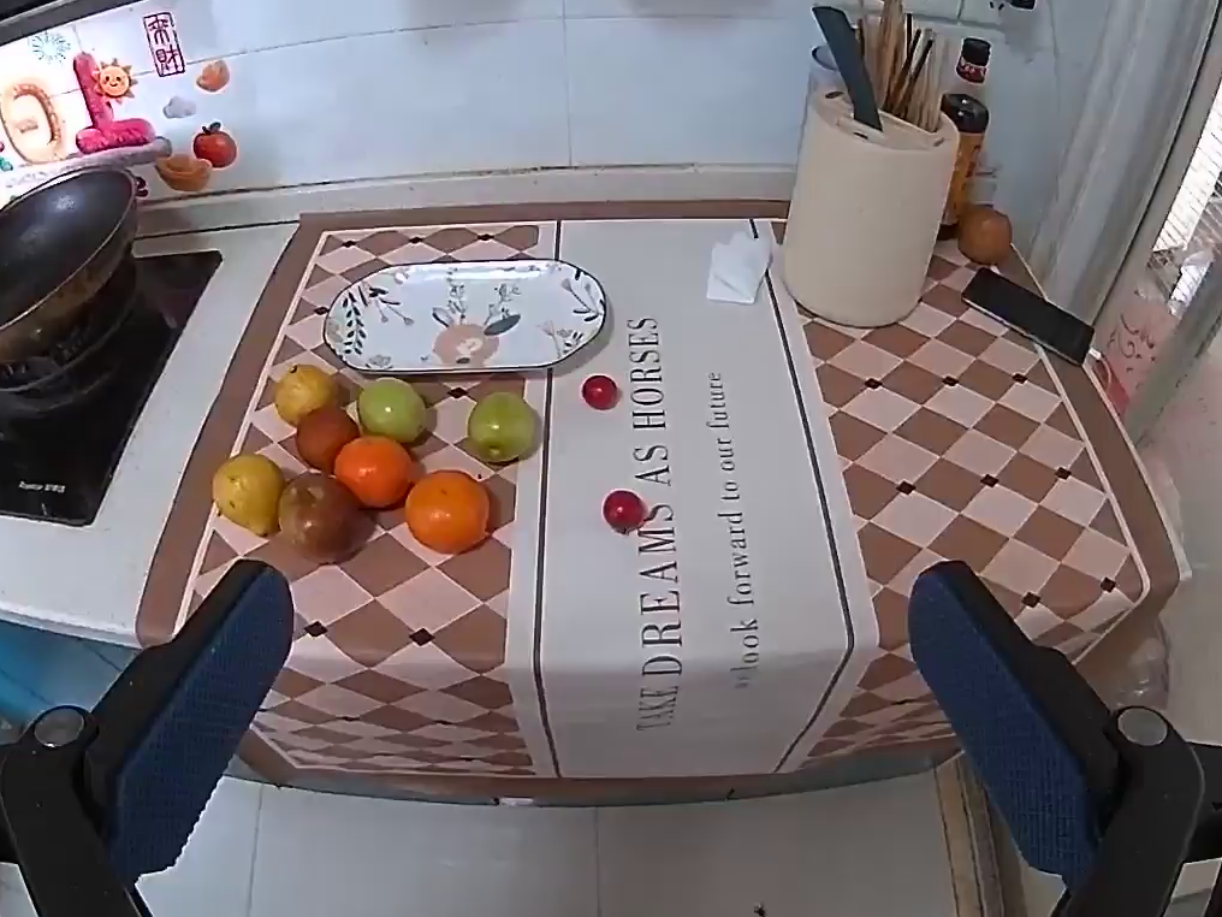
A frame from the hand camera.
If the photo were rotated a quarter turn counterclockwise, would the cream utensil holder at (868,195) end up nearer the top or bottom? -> Top.
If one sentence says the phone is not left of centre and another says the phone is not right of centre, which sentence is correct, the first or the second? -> The first.
